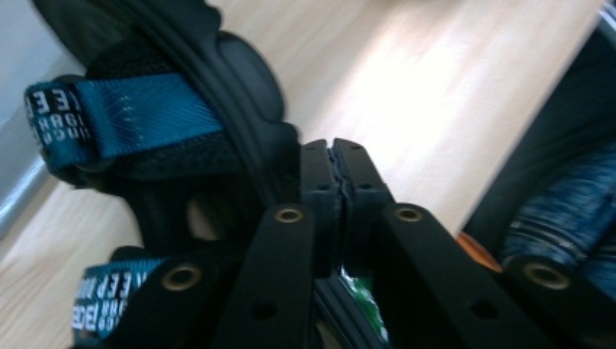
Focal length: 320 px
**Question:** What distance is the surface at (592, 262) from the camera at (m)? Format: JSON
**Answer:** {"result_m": 0.224}

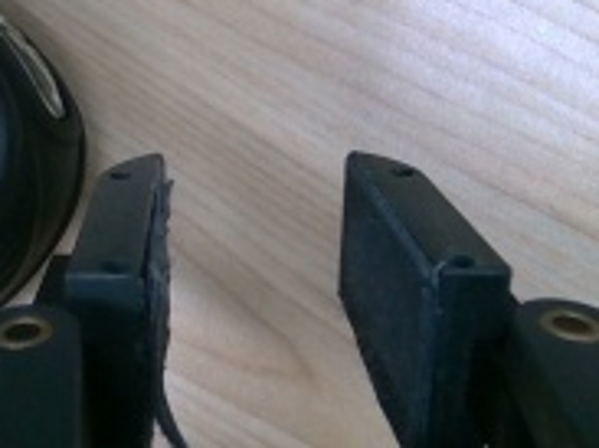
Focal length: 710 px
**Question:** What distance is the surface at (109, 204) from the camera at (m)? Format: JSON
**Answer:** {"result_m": 0.088}

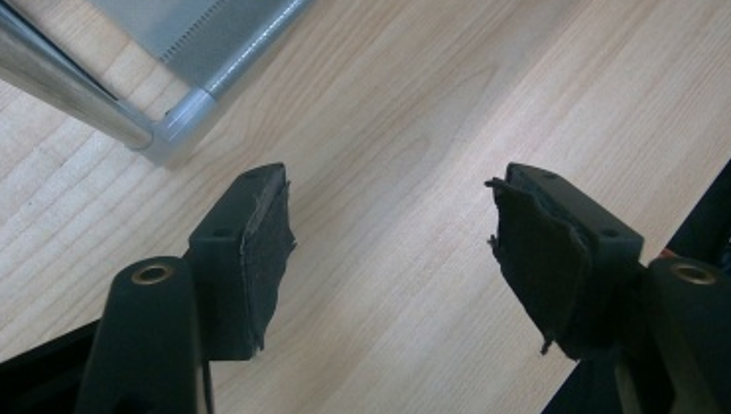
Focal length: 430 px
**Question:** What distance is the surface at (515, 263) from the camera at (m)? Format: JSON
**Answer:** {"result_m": 0.102}

